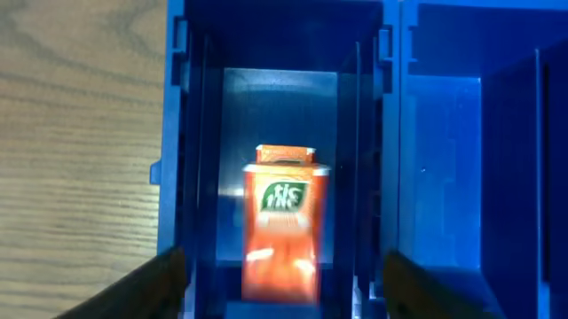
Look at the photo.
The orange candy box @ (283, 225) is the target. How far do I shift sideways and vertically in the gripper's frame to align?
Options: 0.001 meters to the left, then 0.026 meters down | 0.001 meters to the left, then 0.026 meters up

0.001 meters to the left, then 0.026 meters down

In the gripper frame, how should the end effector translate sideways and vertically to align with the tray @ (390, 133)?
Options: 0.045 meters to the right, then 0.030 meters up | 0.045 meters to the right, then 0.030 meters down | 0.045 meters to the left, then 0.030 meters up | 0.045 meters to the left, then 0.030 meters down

0.045 meters to the right, then 0.030 meters up

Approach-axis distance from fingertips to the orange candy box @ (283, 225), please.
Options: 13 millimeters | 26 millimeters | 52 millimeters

52 millimeters

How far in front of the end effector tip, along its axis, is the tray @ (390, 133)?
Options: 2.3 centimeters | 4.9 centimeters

4.9 centimeters

